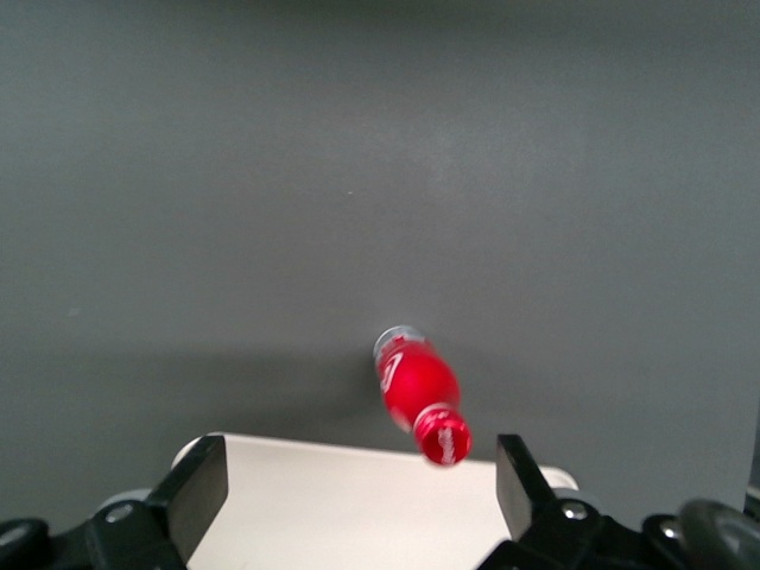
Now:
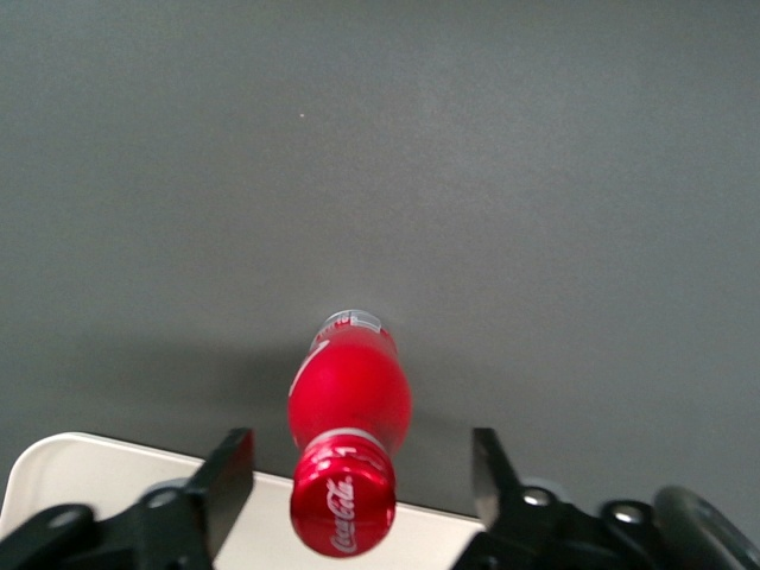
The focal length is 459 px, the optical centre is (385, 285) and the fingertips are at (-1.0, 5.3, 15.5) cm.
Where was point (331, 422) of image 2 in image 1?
[425, 402]
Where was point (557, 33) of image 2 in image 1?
[523, 115]
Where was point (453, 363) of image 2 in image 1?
[473, 355]
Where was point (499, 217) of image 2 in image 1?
[495, 250]
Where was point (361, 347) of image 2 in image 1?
[425, 356]
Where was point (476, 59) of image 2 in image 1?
[468, 139]
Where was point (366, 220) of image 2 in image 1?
[402, 261]
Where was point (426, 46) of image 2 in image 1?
[432, 133]
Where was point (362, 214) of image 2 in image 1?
[399, 257]
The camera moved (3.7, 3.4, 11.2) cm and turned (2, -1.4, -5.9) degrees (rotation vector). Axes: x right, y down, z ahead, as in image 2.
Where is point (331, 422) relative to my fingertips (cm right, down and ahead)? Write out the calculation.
Same point in image 1: (425, 402)
Lens distortion: small
Without the rotation = (425, 402) rotated by (-2, 1.4, 5.9) degrees = (424, 424)
Disparity in x = 424 − 331 = 93 px
Pixels from centre = 424 − 385 = 39 px
Depth = (focal length × move right − pixels from centre × move ahead) ÷ disparity = (459 × 3.7 − 39 × 11.2) ÷ 93 = (1698.3 − 436.8) ÷ 93 = 1261.5 ÷ 93 = 13.6 cm
Right of the camera = (x − centre x) × depth ÷ focal length = (331 − 385) × 13.6 ÷ 459 = -1.6 cm
Down from the camera = (y − centre y) × depth ÷ focal length = (422 − 285) × 13.6 ÷ 459 = 4.1 cm
Offset = (right, down, depth) − fingertips = (-1.6, 4.1, 13.6) − (-1.0, 5.3, 15.5) = (-0.6, -1.2, -1.9) cm
Between the fingers? maybe
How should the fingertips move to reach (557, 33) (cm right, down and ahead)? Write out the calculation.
Same point in image 1: (523, 115)
Lens distortion: small
Without the rotation = (523, 115) rotated by (-2, 1.4, 5.9) degrees = (550, 147)
Disparity in y = 147 − 33 = 114 px
Pixels from centre = 147 − 285 = -138 px
Depth = (focal length × move down − pixels from centre × move ahead) ÷ disparity = (459 × 3.4 − (-138) × 11.2) ÷ 114 = (1560.6 − (-1545.6)) ÷ 114 = 3106.2 ÷ 114 = 27.2 cm
Right of the camera ≈ 10.4 cm
Down from the camera ≈ -15.1 cm
Offset = (right, down, depth) − fingertips = (10.4, -15.1, 27.2) − (-1.0, 5.3, 15.5) = (11.4, -20.4, 11.7) cm
Between the fingers? no
